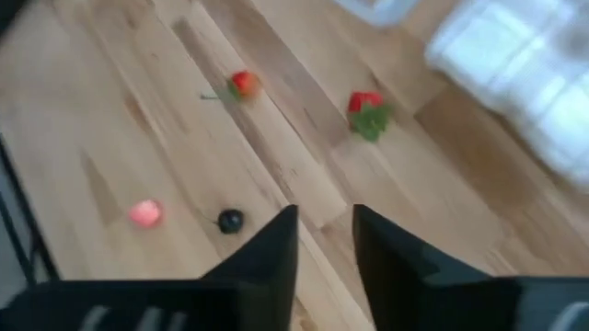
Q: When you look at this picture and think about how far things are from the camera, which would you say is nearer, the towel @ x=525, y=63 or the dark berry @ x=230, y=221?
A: The towel is the nearer one.
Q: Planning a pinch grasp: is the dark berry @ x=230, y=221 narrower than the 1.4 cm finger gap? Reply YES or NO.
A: NO
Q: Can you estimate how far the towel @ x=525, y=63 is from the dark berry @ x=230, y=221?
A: It's about 25.8 cm.
